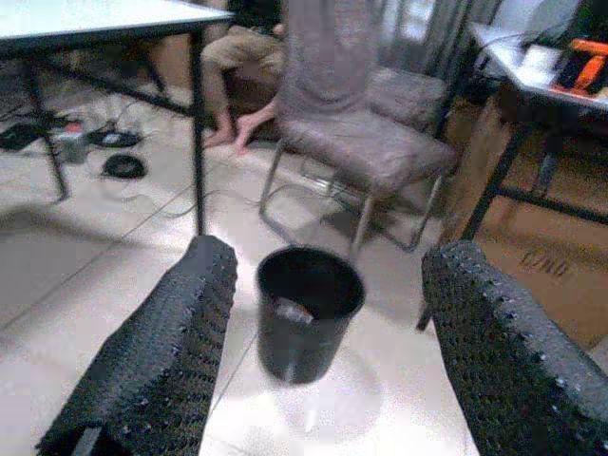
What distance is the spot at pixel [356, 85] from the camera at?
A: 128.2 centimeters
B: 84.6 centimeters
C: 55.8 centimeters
A: 128.2 centimeters
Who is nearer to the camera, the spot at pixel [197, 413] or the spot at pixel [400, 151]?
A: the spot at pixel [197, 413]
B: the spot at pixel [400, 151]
A: the spot at pixel [197, 413]
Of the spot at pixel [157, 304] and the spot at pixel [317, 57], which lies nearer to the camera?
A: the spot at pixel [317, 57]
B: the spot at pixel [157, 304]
B: the spot at pixel [157, 304]
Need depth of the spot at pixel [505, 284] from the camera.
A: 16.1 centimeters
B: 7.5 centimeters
B: 7.5 centimeters
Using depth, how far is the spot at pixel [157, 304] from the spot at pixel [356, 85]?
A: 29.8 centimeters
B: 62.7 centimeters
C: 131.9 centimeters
C: 131.9 centimeters
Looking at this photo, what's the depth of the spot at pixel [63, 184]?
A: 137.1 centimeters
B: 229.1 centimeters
A: 137.1 centimeters
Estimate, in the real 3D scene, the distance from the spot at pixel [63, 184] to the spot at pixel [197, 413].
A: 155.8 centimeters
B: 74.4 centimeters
A: 155.8 centimeters
